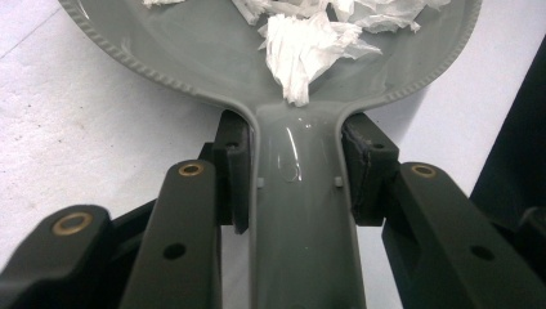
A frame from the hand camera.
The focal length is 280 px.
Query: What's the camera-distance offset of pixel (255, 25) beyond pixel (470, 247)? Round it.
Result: 0.07 metres.
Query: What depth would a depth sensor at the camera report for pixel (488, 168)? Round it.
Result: 0.14 metres.
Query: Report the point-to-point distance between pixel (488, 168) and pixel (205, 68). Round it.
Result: 0.14 metres.
